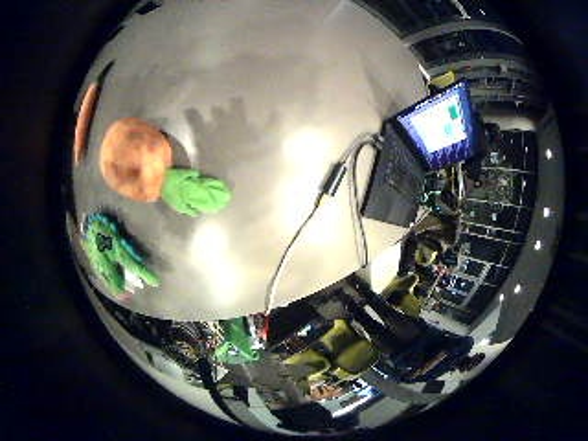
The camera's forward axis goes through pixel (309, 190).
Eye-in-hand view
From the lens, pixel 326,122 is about 237 millimetres away.
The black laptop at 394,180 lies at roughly 340 millimetres from the camera.
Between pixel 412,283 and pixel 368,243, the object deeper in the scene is pixel 412,283.
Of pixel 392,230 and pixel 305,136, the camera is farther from pixel 392,230.
